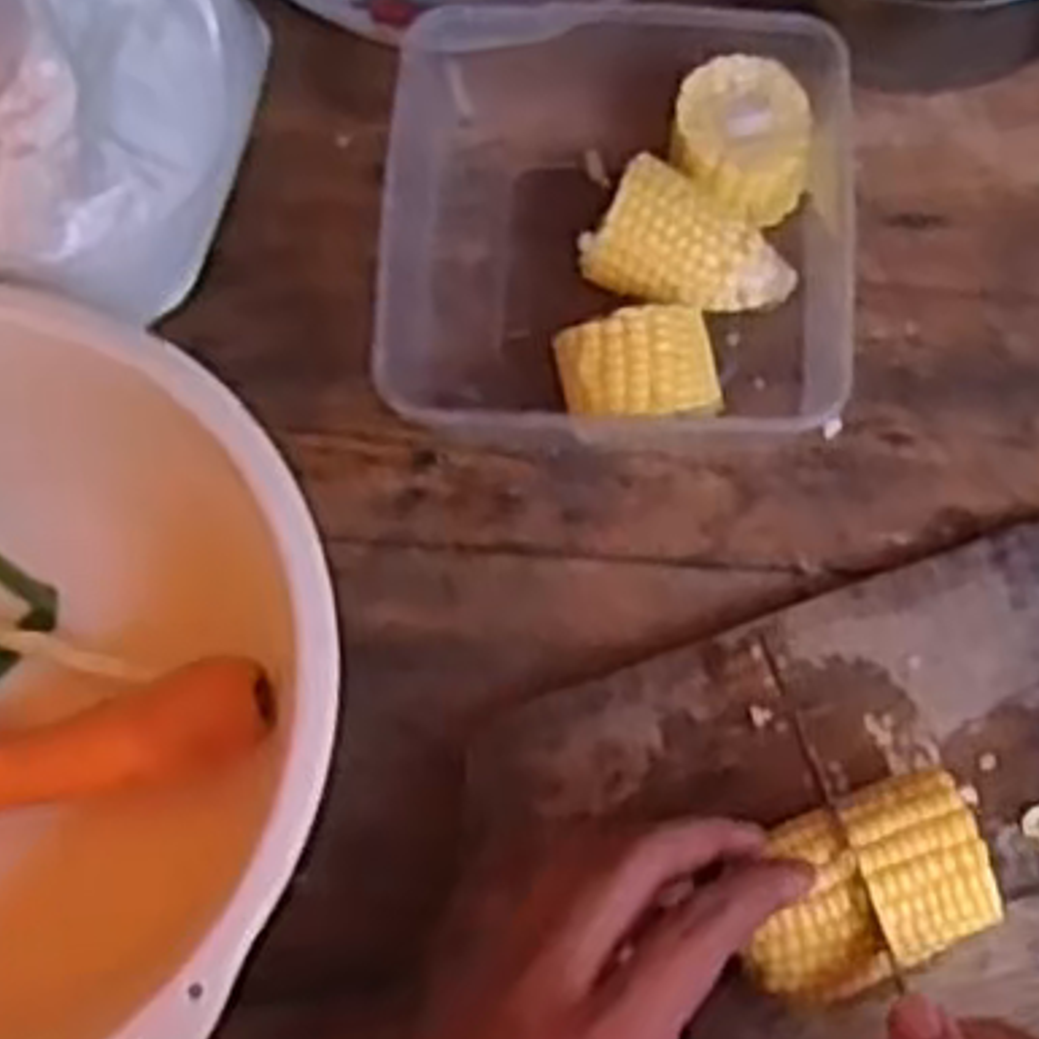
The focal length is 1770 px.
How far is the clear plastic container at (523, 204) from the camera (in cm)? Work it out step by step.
Edge pixels: (377, 228), (858, 225)
Real size ≈ 17.2 cm
Apparent size = √((858 - 377)² + (228 - 225)²) = 481 px
Distance = focal length × real size / apparent size = 1770 × 17.2 / 481 = 63.3 cm
